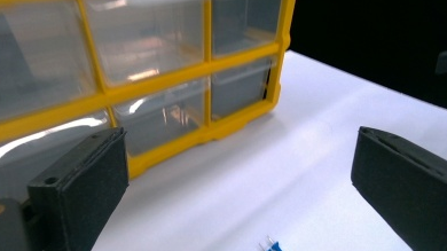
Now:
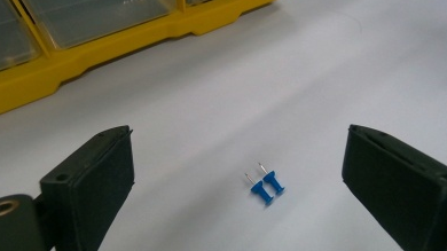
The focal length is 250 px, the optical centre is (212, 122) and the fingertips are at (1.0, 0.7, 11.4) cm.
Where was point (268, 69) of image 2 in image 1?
[269, 165]
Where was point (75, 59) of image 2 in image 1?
[142, 164]
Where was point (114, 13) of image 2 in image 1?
[164, 131]
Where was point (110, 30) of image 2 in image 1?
[161, 143]
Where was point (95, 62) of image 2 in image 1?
[152, 164]
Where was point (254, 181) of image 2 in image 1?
[265, 249]
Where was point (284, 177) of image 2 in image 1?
[285, 245]
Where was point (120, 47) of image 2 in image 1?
[168, 153]
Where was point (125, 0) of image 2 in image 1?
[171, 122]
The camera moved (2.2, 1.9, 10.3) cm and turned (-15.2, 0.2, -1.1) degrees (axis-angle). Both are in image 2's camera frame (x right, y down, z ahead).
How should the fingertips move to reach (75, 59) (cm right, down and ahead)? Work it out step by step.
Same point in image 1: (142, 164)
Lens distortion: small
Corrected for the turn = (142, 164) rotated by (15.2, -0.2, 1.1) degrees = (141, 96)
Parallax in x = 141 - 75 = 66 px
Pixels from centre = 141 - 212 = -71 px
Depth = (focal length * move right - pixels from centre * move ahead) / parallax = (250 * 2.2 - (-71) * 10.3) / 66 = (550 - (-731.3)) / 66 = 1281.3 / 66 = 19.4 cm
Right of the camera: about -10.8 cm
Down from the camera: about -5.0 cm
From the fingertips = (right, down, depth) - fingertips = (-10.8, -5.0, 19.4) - (1.0, 0.7, 11.4) = (-11.8, -5.7, 8.0) cm
Would the fingertips close on that exact spot? no
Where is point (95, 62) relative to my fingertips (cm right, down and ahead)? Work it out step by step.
Same point in image 1: (152, 164)
Lens distortion: small
Corrected for the turn = (152, 164) rotated by (15.2, -0.2, 1.1) degrees = (151, 96)
Parallax in x = 151 - 95 = 56 px
Pixels from centre = 151 - 212 = -61 px
Depth = (focal length * move right - pixels from centre * move ahead) / parallax = (250 * 2.2 - (-61) * 10.3) / 56 = (550 - (-628.3)) / 56 = 1178.3 / 56 = 21.0 cm
Right of the camera = (x - centre x) * depth / focal length = (95 - 212) * 21.0 / 250 = -9.8 cm
Down from the camera = (y - centre y) * depth / focal length = (62 - 122) * 21.0 / 250 = -5.0 cm
From the fingertips = (right, down, depth) - fingertips = (-9.8, -5.0, 21.0) - (1.0, 0.7, 11.4) = (-10.8, -5.7, 9.6) cm
Would the fingertips close on that exact spot? no
